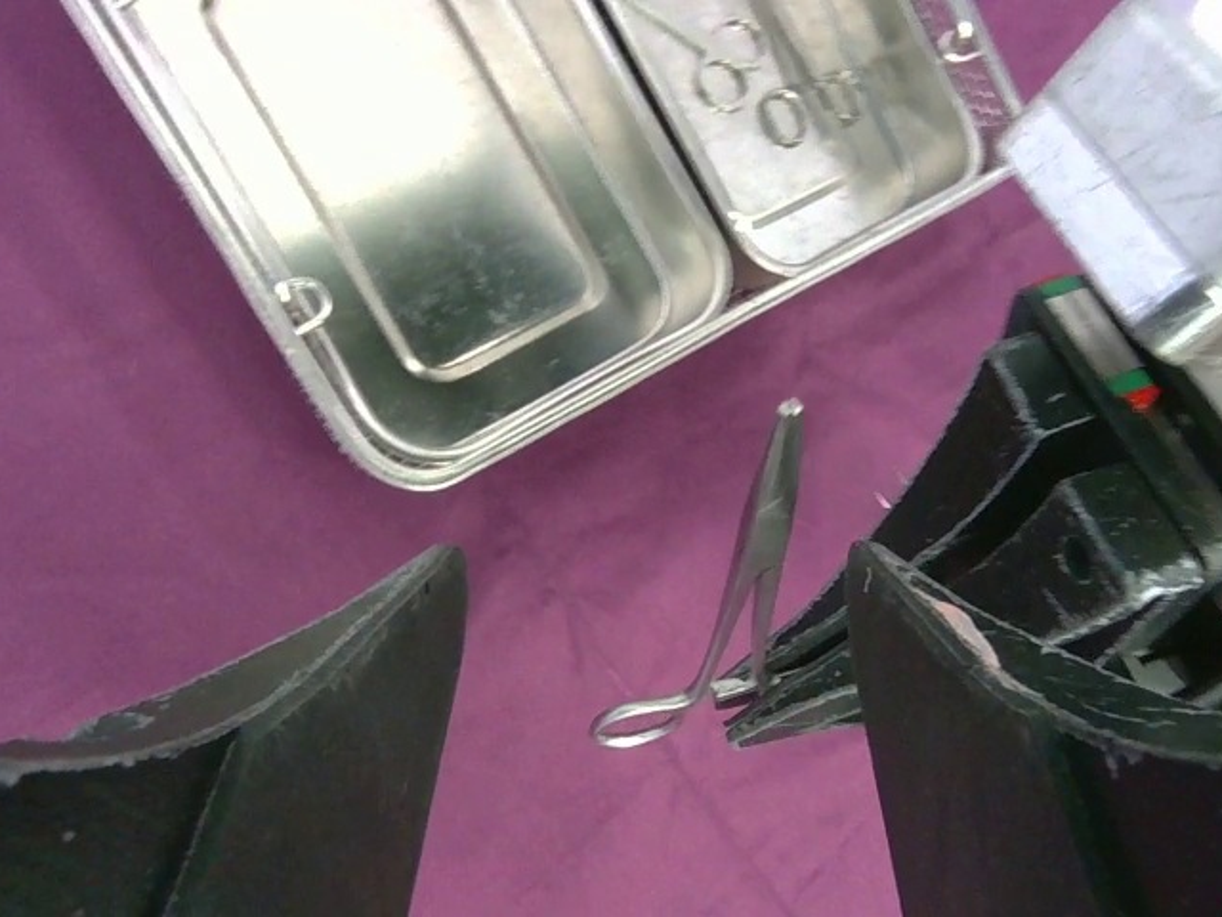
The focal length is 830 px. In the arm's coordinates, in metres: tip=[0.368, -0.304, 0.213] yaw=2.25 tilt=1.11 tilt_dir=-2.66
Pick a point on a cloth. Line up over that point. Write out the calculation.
Cloth: at (113, 516)
Where the gripper would land: (472, 593)
Error right in the image ≈ -0.124 m
Error up in the image ≈ 0.024 m
Image right, in the arm's axes = (cos(yaw), sin(yaw)) = (cos(2.25), sin(2.25)) = (-0.628, 0.778)
Image up, in the arm's axes = (-sin(yaw), cos(yaw)) = (-0.778, -0.628)
Move = error right * image right + error up * image up = -0.124 * (-0.628, 0.778) + 0.024 * (-0.778, -0.628) = (0.059, -0.112) m
Goal = tip + move = (0.368, -0.304) + (0.059, -0.112) = (0.427, -0.416) m
Distance to move = sqrt(0.059^2 + (-0.112)^2) = 0.127 m
Lined up before the move (within 0.02 m)? 0.127 >= 0.02, so no
